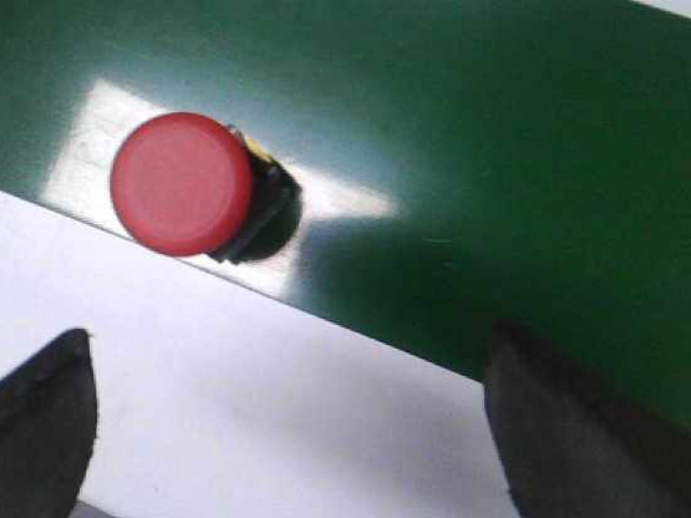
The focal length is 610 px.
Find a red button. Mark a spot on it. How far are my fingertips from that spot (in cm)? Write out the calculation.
Where the fingertips would meet: at (304, 373), depth: about 11.7 cm
Red button: at (181, 178), depth: about 14.4 cm
Forward = object depth - fingertip depth = 14.4 - 11.7 = 2.7 cm
Right of the fingertips: about -2.8 cm
Down from the fingertips: about -3.8 cm
Total distance = sqrt(forward^2 + right^2 + down^2) = sqrt(2.7^2 + (-2.8)^2 + (-3.8)^2) = 5.4 cm
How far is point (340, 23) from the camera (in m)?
0.232
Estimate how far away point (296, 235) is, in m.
0.230
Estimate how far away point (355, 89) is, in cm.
23.0
